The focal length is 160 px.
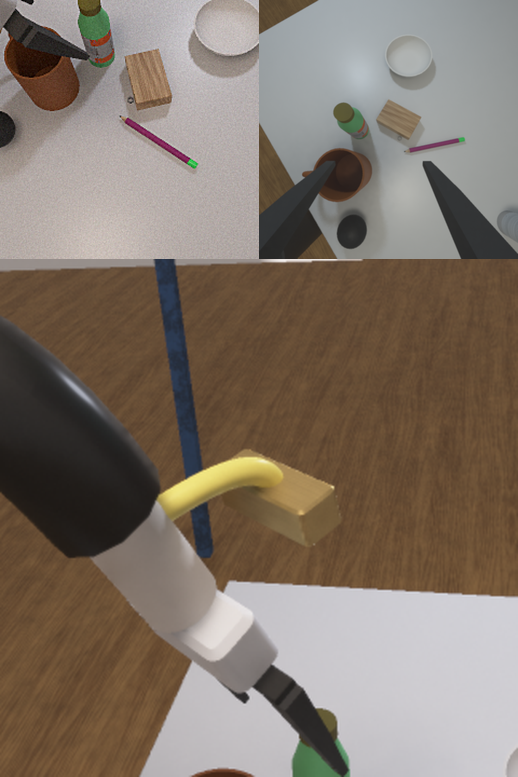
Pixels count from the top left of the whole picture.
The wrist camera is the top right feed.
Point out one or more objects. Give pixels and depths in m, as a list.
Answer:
- pen (435, 145): 0.368 m
- mug (344, 174): 0.363 m
- bottle (351, 121): 0.267 m
- block (398, 119): 0.362 m
- bowl (408, 55): 0.421 m
- ball (351, 232): 0.294 m

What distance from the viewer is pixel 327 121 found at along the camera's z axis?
1.289ft

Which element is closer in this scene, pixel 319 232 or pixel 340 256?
pixel 340 256

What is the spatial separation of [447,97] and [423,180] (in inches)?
8.11

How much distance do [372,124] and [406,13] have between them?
326 mm

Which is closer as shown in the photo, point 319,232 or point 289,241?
point 289,241

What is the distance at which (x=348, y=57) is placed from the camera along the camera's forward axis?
16.79 inches

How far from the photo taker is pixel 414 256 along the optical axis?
333mm

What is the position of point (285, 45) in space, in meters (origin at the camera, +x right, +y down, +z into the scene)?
(-0.272, -0.224, 0.437)

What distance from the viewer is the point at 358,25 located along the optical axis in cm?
44.6

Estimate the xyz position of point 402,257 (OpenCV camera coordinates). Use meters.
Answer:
(0.028, 0.259, 0.333)

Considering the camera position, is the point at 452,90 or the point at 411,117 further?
the point at 452,90

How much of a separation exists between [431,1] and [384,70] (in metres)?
0.249

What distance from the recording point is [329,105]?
401 millimetres

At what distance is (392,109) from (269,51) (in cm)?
36.7

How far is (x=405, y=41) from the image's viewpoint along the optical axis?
0.412m

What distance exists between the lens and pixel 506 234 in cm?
32.1

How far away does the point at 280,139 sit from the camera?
0.385 meters
